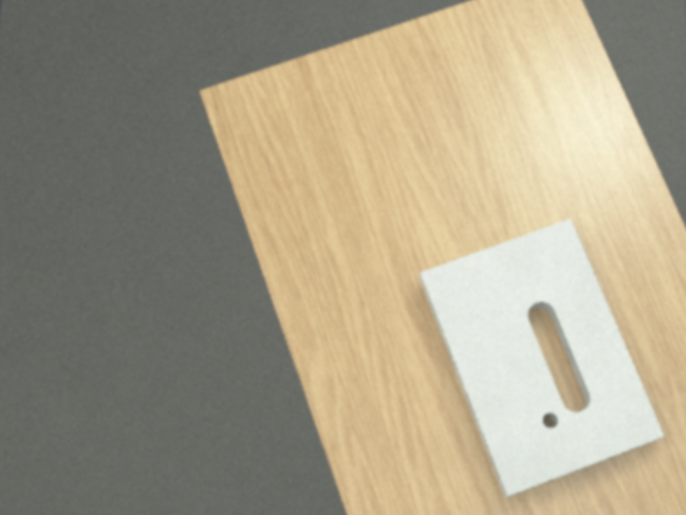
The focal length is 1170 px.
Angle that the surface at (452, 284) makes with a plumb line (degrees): 90°
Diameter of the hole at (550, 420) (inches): 0.5 inches
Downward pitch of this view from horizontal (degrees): 74°
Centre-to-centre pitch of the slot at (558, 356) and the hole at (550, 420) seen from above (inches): 2.2 inches
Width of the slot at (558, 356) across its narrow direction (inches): 1.0 inches
